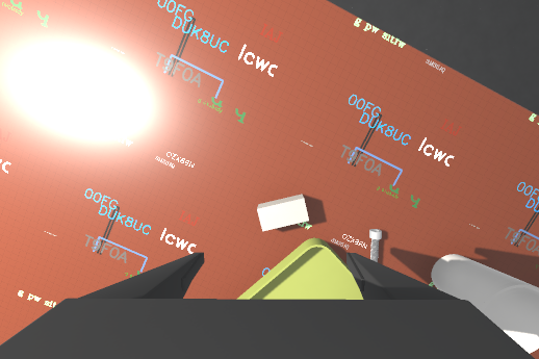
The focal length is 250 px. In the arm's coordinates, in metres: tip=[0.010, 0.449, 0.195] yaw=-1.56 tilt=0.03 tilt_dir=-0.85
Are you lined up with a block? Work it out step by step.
Block: pixel (282, 212)
Going straight down, the gripper lands at: (277, 197)
Error right in the picture ~ 0.006 m
Error up in the picture ~ -0.014 m
Picture right, in the arm's axes = (cos(yaw), sin(yaw)) = (cos(-1.56), sin(-1.56)) = (0.011, -1.000)
Picture up, in the arm's axes = (-sin(yaw), cos(yaw)) = (1.000, 0.011)
Move = error right * picture right + error up * picture up = 0.006 * (0.011, -1.000) + (-0.014) * (1.000, 0.011) = (-0.014, -0.006) m
Goal = tip + move = (0.010, 0.449) + (-0.014, -0.006) = (-0.004, 0.443) m
Length of the move = sqrt((-0.014)**2 + (-0.006)**2) = 0.015 m
Lined up (within 0.02 m)? 0.015 < 0.02, so yes
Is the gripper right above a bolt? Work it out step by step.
Bolt: pixel (375, 242)
Going straight down, the gripper lands at: (277, 197)
Error right in the picture ~ 0.128 m
Error up in the picture ~ -0.059 m
Picture right, in the arm's axes = (cos(yaw), sin(yaw)) = (cos(-1.56), sin(-1.56)) = (0.011, -1.000)
Picture up, in the arm's axes = (-sin(yaw), cos(yaw)) = (1.000, 0.011)
Move = error right * picture right + error up * picture up = 0.128 * (0.011, -1.000) + (-0.059) * (1.000, 0.011) = (-0.058, -0.129) m
Goal = tip + move = (0.010, 0.449) + (-0.058, -0.129) = (-0.048, 0.320) m
Length of the move = sqrt((-0.058)**2 + (-0.129)**2) = 0.141 m
Lined up (within 0.02 m)? 0.141 >= 0.02, so no
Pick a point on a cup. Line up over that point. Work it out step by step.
Cup: pixel (507, 309)
Going straight down, the gripper lands at: (277, 197)
Error right in the picture ~ 0.272 m
Error up in the picture ~ -0.123 m
Picture right, in the arm's axes = (cos(yaw), sin(yaw)) = (cos(-1.56), sin(-1.56)) = (0.011, -1.000)
Picture up, in the arm's axes = (-sin(yaw), cos(yaw)) = (1.000, 0.011)
Move = error right * picture right + error up * picture up = 0.272 * (0.011, -1.000) + (-0.123) * (1.000, 0.011) = (-0.120, -0.273) m
Goal = tip + move = (0.010, 0.449) + (-0.120, -0.273) = (-0.110, 0.176) m
Length of the move = sqrt((-0.120)**2 + (-0.273)**2) = 0.298 m
Lined up already (within 0.02 m)? 0.298 >= 0.02, so no
